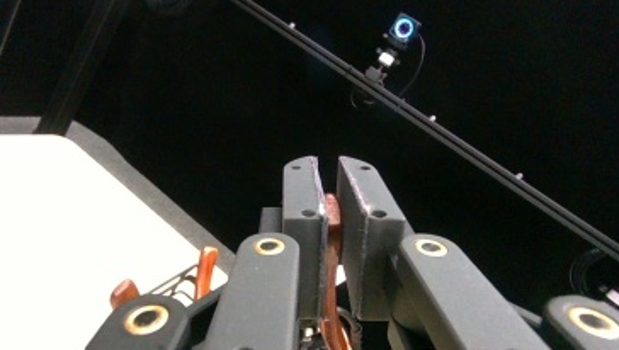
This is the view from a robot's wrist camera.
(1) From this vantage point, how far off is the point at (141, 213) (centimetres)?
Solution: 54.3 cm.
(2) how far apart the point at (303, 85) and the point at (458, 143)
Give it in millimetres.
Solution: 552 mm.
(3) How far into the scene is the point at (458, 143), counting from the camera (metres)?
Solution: 1.134 m.
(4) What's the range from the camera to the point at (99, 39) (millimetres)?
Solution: 1406 mm.
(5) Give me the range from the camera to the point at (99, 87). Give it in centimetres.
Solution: 158.0 cm.
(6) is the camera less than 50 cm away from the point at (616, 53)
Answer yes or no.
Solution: No.
